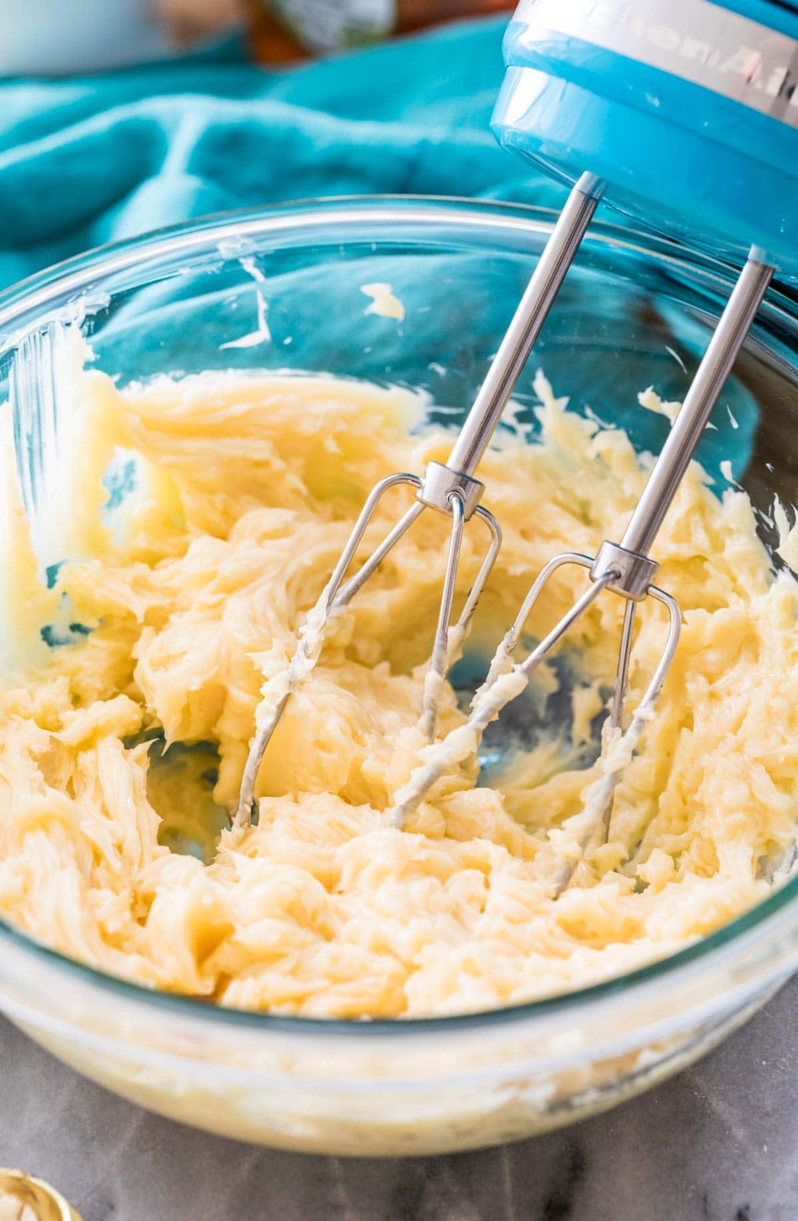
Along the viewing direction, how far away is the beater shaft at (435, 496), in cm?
34.8
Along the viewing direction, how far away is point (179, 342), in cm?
39.9
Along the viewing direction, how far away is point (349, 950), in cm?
31.9
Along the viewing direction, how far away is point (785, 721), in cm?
35.6
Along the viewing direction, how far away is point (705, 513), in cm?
39.1
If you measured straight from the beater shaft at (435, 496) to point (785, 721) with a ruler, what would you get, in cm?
8.7
